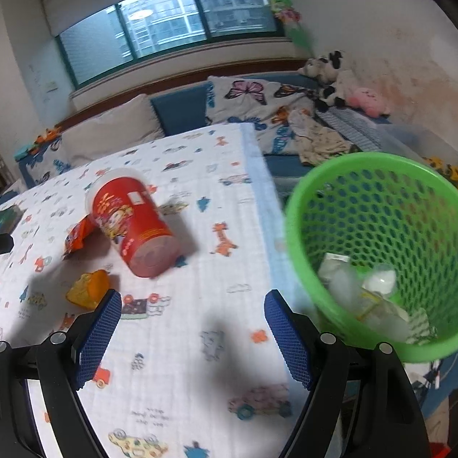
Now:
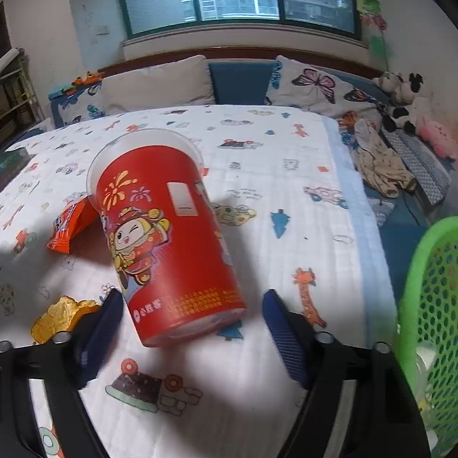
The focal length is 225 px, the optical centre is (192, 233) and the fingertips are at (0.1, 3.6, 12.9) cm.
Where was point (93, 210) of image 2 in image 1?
[92, 223]
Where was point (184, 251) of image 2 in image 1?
[140, 217]
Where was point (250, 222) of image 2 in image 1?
[185, 208]
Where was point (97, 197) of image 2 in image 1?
[93, 213]
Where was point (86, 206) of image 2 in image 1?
[87, 221]
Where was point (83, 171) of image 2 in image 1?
[73, 210]
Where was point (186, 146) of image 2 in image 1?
[135, 175]
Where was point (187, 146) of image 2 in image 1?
[136, 175]
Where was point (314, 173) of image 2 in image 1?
[228, 168]
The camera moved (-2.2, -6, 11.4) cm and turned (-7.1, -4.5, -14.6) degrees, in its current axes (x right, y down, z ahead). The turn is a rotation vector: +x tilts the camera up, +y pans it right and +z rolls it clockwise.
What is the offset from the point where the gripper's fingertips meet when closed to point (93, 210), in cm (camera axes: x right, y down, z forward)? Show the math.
In image 1: (92, 223)
Lens distortion: too large to triangulate
Depth ≈ 16.4 cm
Right of the camera ≈ -7.8 cm
Down from the camera ≈ -1.9 cm
From the fingertips = (right, down, depth) - fingertips = (-7.8, -1.9, 16.4) - (0.1, 3.6, 12.9) = (-7.9, -5.5, 3.5) cm
Is that point where the fingertips would close? no
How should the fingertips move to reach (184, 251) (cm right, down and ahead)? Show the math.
In image 1: (140, 217)
Lens distortion: small
With the camera's turn undone = (140, 217) rotated by (7.1, 4.5, 14.6) degrees = (167, 179)
Disparity in y = 179 - 251 = -72 px
Pixels from centre = 179 - 233 = -54 px
Depth = (focal length · move down - pixels from centre · move ahead) / disparity = (225 · (-6) - (-54) · 11.4) / (-72) = (-1350 - (-615.6)) / (-72) = -734.4 / (-72) = 10.2 cm
Right of the camera = (x - centre x) · depth / focal length = (184 - 192) · 10.2 / 225 = -0.4 cm
Down from the camera = (y - centre y) · depth / focal length = (251 - 233) · 10.2 / 225 = 0.8 cm
From the fingertips = (right, down, depth) - fingertips = (-0.4, 0.8, 10.2) - (0.1, 3.6, 12.9) = (-0.5, -2.8, -2.7) cm
Is that point where the fingertips would close? no
